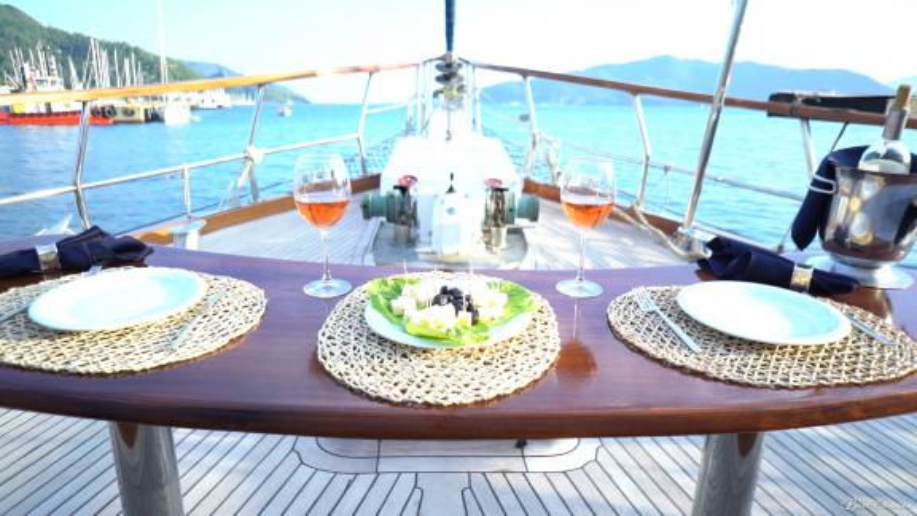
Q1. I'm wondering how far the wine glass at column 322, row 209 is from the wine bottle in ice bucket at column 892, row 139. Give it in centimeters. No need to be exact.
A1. about 95 centimeters

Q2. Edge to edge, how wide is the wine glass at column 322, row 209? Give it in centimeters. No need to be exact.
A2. about 7 centimeters

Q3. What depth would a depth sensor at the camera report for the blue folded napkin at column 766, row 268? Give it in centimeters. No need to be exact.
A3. about 101 centimeters

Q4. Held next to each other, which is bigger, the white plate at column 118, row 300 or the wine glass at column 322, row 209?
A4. the white plate

